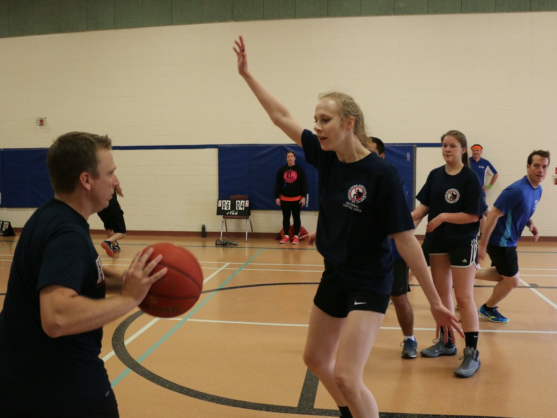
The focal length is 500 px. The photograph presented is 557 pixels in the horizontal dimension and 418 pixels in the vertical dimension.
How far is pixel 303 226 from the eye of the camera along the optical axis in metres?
11.9

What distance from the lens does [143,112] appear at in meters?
12.1

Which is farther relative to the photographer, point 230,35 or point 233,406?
point 230,35

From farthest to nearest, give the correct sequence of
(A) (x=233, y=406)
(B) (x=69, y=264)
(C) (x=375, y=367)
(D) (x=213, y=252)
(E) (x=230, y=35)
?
(E) (x=230, y=35)
(D) (x=213, y=252)
(C) (x=375, y=367)
(A) (x=233, y=406)
(B) (x=69, y=264)

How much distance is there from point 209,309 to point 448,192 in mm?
2998

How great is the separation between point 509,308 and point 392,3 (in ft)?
25.6

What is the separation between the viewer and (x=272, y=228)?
1197cm

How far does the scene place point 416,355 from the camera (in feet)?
14.3

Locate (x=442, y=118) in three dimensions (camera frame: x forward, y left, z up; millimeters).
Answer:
(11217, -3645, 2011)

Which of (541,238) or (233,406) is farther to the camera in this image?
(541,238)

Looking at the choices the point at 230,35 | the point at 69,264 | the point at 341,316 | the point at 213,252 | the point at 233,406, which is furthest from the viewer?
the point at 230,35

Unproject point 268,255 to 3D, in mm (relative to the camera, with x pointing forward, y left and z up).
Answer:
(9391, 187, -888)

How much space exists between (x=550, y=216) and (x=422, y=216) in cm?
847

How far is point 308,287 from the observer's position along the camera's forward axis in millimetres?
6825

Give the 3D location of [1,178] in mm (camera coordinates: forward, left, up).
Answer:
(12743, 7265, 812)

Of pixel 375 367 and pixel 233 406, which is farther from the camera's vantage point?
pixel 375 367

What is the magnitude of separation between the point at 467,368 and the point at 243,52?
291 centimetres

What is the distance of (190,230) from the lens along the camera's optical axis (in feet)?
40.2

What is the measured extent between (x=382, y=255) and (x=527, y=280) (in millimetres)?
5757

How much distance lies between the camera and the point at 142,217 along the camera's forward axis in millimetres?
12345

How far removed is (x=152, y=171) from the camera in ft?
39.9

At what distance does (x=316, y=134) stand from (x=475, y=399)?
2.22m

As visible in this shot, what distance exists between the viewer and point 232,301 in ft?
19.9
